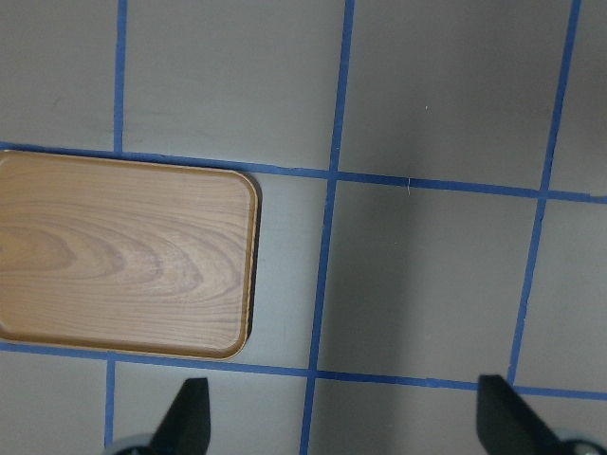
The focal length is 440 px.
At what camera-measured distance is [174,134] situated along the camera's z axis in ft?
1.605

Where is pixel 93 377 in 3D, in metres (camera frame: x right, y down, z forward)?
(-0.259, 0.183, 0.529)

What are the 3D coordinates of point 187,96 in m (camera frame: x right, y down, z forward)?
(-0.133, -0.144, 0.484)

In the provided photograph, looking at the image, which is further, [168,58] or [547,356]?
[547,356]

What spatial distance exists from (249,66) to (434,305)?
0.345m

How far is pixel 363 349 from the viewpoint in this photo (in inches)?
20.73

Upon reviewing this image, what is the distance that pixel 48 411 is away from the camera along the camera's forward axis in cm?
53.6

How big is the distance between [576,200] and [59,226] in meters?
0.593

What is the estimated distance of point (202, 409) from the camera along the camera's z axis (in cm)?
13.9

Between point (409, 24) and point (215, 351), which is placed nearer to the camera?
point (409, 24)

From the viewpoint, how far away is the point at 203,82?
1.581 ft

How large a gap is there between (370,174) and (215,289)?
223mm

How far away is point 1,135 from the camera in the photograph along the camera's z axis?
48.8cm

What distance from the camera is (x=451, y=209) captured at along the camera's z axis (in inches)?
19.80

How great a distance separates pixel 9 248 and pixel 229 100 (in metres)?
0.306

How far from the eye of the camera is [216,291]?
0.513 metres
